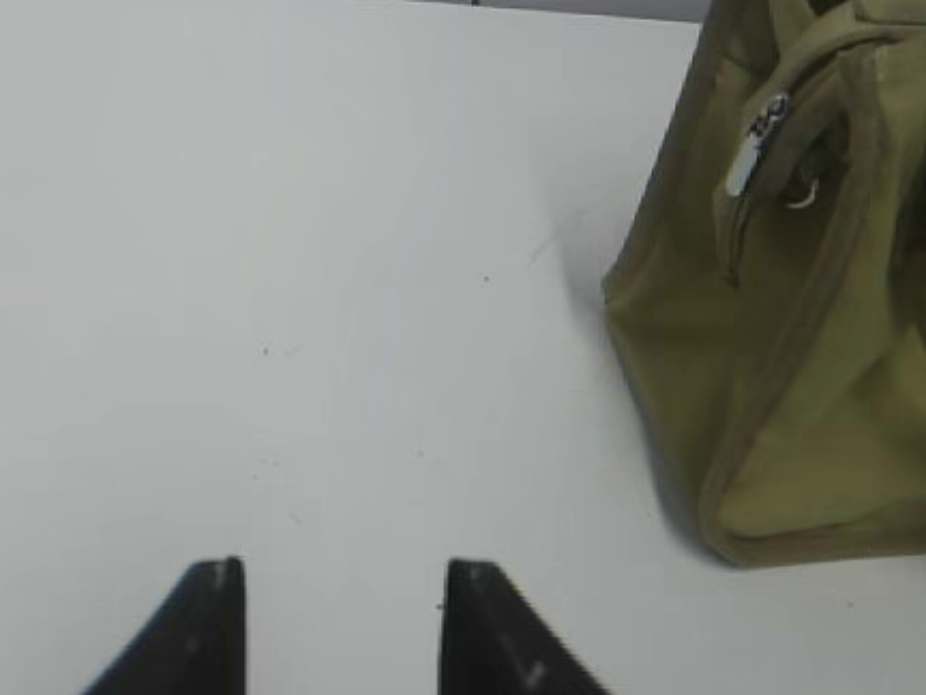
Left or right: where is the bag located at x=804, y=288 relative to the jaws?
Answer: Right
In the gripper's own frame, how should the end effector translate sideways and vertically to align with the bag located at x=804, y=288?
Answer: 0.167 metres to the right; 0.036 metres down
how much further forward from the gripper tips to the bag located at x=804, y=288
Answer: 0.265 metres
